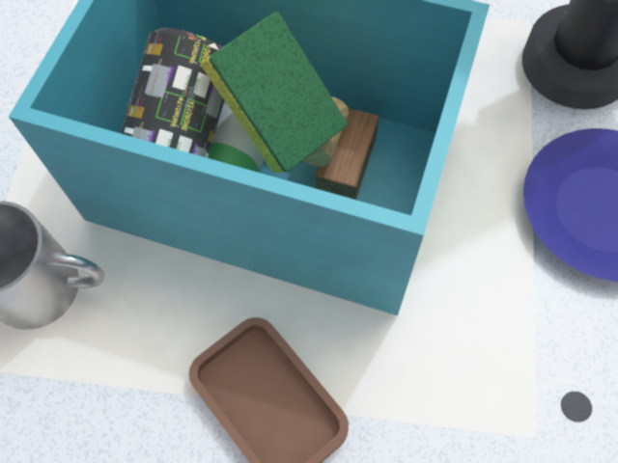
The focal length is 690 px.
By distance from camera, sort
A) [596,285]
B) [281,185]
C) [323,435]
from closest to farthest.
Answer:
[281,185], [323,435], [596,285]

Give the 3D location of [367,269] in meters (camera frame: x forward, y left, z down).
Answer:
(0.522, -0.044, 0.029)

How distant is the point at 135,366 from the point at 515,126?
0.419 meters

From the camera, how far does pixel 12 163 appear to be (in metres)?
0.666

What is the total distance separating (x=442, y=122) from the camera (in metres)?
0.475

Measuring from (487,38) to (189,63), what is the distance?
0.337 m

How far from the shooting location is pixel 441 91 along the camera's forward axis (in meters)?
0.608

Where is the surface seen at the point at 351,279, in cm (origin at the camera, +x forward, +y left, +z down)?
(55.2, -3.4, 3.8)

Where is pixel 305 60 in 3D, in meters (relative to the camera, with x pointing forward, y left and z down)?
(0.544, 0.003, -0.135)

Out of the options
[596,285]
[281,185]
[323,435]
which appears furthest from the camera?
[596,285]

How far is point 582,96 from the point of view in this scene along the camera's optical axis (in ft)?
2.152

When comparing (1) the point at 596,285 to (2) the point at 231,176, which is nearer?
(2) the point at 231,176

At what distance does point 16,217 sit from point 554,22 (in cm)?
53.3

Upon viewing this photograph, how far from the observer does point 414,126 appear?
26.36 inches

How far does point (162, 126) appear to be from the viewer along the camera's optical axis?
1.777 feet

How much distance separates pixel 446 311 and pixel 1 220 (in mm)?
383

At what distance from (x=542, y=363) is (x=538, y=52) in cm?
29.8

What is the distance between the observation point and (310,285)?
1.962ft

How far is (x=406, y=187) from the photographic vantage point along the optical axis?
0.643 meters

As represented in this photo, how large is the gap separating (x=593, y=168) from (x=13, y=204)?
51.3 cm

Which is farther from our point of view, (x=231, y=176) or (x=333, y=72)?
(x=333, y=72)

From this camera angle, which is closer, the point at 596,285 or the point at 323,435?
the point at 323,435

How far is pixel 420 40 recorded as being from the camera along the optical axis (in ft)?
1.835
